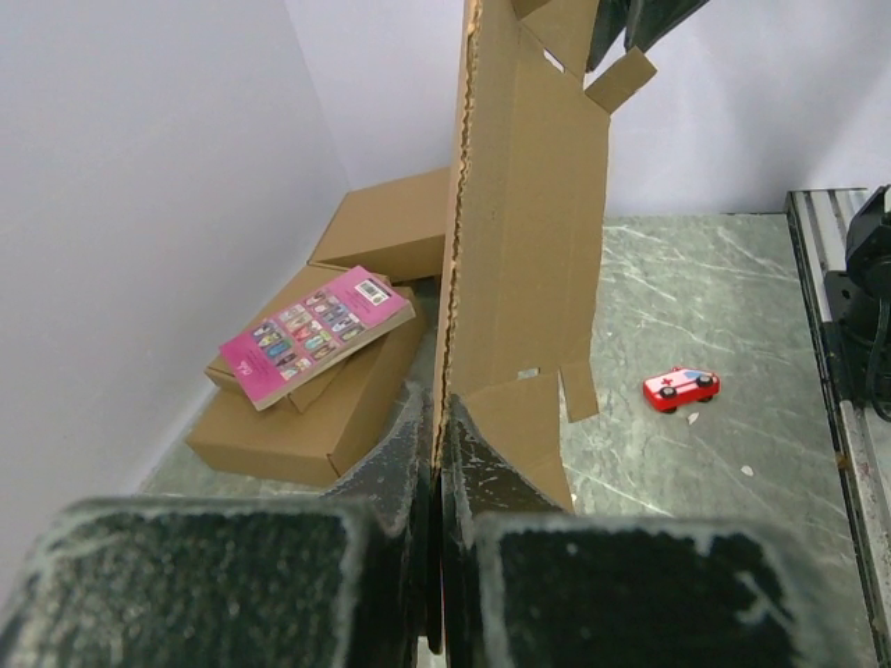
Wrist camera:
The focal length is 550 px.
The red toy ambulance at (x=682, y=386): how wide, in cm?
About 4.0 cm.

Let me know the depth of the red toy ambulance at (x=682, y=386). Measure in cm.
About 55.2 cm from the camera.

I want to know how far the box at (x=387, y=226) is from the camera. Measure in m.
0.730 m or so.

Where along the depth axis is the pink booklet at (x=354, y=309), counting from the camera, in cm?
Approximately 62.8 cm.

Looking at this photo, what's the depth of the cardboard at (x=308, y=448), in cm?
Close to 54.5 cm.

